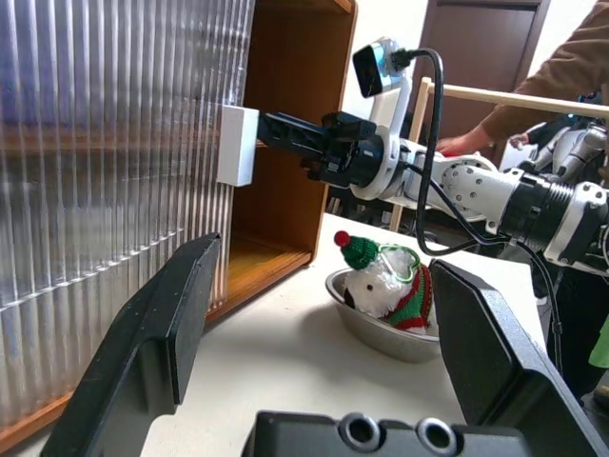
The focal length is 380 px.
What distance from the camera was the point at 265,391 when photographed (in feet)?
0.931

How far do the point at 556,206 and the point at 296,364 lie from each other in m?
0.246

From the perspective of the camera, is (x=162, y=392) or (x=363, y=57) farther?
(x=363, y=57)

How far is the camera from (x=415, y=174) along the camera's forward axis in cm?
33.3

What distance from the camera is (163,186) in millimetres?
246

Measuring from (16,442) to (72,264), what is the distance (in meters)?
0.093

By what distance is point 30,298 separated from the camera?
190 mm

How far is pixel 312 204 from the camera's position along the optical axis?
48.2 cm

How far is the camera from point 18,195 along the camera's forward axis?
172 millimetres

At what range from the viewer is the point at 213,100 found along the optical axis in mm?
266

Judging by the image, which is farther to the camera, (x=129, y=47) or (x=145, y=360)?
(x=129, y=47)

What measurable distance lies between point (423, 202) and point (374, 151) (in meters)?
0.059

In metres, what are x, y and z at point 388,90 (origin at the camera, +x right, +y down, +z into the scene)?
(0.069, -0.114, 0.308)

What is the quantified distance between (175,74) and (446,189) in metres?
0.236

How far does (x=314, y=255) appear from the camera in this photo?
1.645ft

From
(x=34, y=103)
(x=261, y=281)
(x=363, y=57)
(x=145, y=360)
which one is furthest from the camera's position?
(x=261, y=281)

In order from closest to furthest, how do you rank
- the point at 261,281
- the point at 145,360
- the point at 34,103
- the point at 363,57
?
the point at 145,360
the point at 34,103
the point at 363,57
the point at 261,281

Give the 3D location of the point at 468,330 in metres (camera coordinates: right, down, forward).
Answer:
(0.038, 0.024, 0.086)

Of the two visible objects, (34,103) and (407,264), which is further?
(407,264)

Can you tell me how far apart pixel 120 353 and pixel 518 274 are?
687mm

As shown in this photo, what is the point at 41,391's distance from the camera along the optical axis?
0.201 m

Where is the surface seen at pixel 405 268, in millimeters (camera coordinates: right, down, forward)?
(91, 36, 338)

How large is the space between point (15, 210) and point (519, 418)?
20.7 cm
